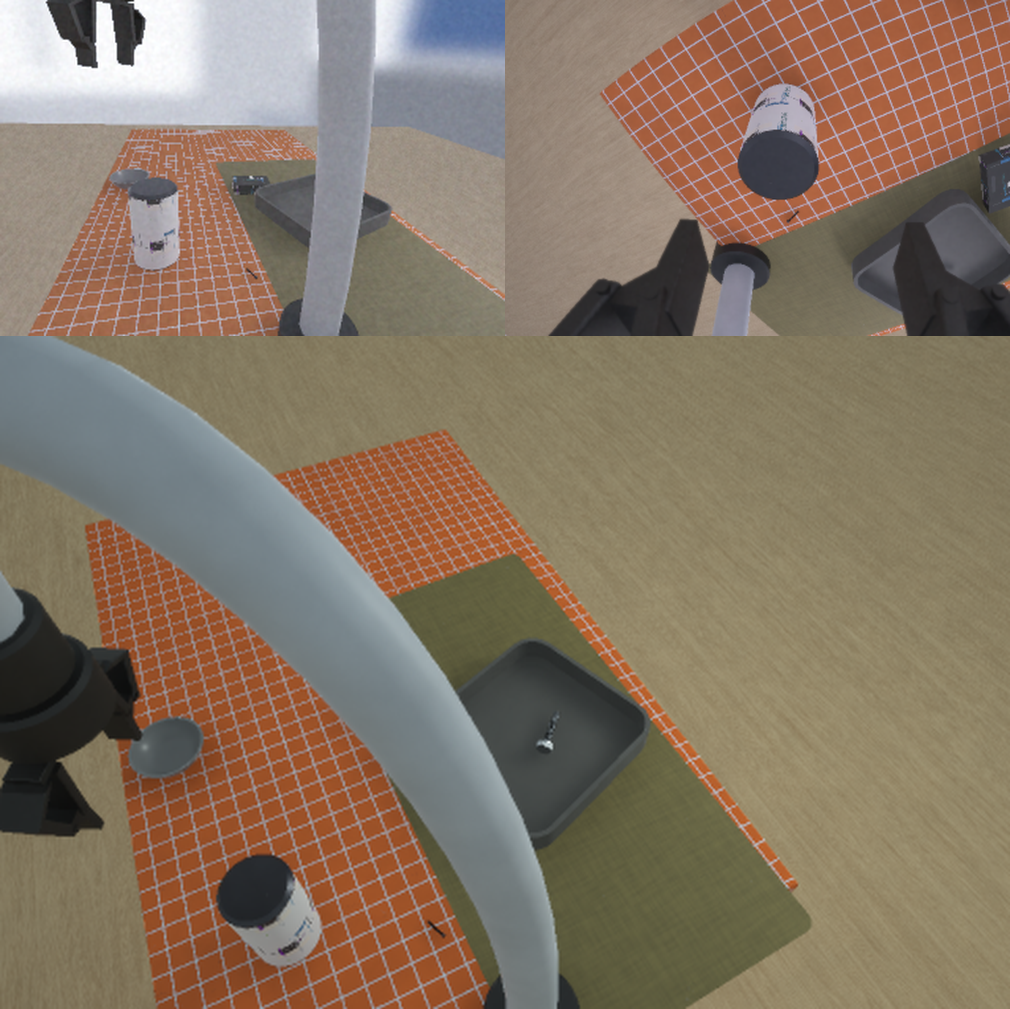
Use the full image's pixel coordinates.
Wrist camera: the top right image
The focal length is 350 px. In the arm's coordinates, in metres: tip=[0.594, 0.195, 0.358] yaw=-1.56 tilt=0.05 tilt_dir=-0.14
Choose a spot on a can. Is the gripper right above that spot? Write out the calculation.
Can: pixel (780, 145)
Going straight down, the gripper lands at: (801, 52)
Error right in the picture ≈ -0.015 m
Error up in the picture ≈ -0.044 m
Picture right, in the arm's axes = (cos(yaw), sin(yaw)) = (cos(-1.56), sin(-1.56)) = (0.011, -1.000)
Picture up, in the arm's axes = (-sin(yaw), cos(yaw)) = (1.000, 0.011)
Move = error right × picture right + error up × picture up = -0.015 × (0.011, -1.000) + (-0.044) × (1.000, 0.011) = (-0.044, 0.015) m
New position = tip + move = (0.594, 0.195) + (-0.044, 0.015) = (0.550, 0.210) m
Length of the move = √((-0.044)² + 0.015²) = 0.046 m
Lined up (within 0.02 m)? 0.046 ≥ 0.02, so no
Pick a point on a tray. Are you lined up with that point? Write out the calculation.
Tray: pixel (952, 241)
Going straight down, the gripper lands at: (801, 52)
Error right in the picture ≈ 0.231 m
Error up in the picture ≈ -0.264 m
Picture right, in the arm's axes = (cos(yaw), sin(yaw)) = (cos(-1.56), sin(-1.56)) = (0.011, -1.000)
Picture up, in the arm's axes = (-sin(yaw), cos(yaw)) = (1.000, 0.011)
Move = error right × picture right + error up × picture up = 0.231 × (0.011, -1.000) + (-0.264) × (1.000, 0.011) = (-0.261, -0.234) m
New position = tip + move = (0.594, 0.195) + (-0.261, -0.234) = (0.333, -0.039) m
Length of the move = √((-0.261)² + (-0.234)²) = 0.351 m
Lined up (within 0.02 m)? 0.351 ≥ 0.02, so no
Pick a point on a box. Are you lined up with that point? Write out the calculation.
Box: pixel (1001, 178)
Going straight down, the gripper lands at: (801, 52)
Error right in the picture ≈ 0.258 m
Error up in the picture ≈ -0.134 m
Picture right, in the arm's axes = (cos(yaw), sin(yaw)) = (cos(-1.56), sin(-1.56)) = (0.011, -1.000)
Picture up, in the arm's axes = (-sin(yaw), cos(yaw)) = (1.000, 0.011)
Move = error right × picture right + error up × picture up = 0.258 × (0.011, -1.000) + (-0.134) × (1.000, 0.011) = (-0.131, -0.259) m
New position = tip + move = (0.594, 0.195) + (-0.131, -0.259) = (0.463, -0.064) m
Length of the move = √((-0.131)² + (-0.259)²) = 0.290 m
Lined up (within 0.02 m)? 0.290 ≥ 0.02, so no
